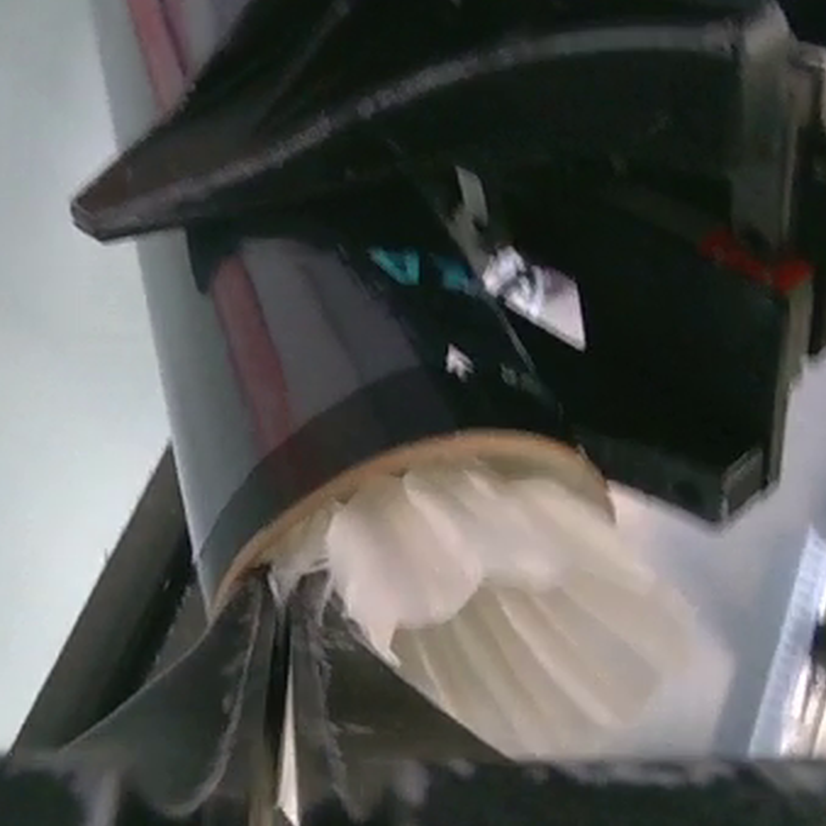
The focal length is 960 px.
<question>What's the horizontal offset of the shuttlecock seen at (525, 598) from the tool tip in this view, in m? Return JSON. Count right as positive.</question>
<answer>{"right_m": 0.037}</answer>
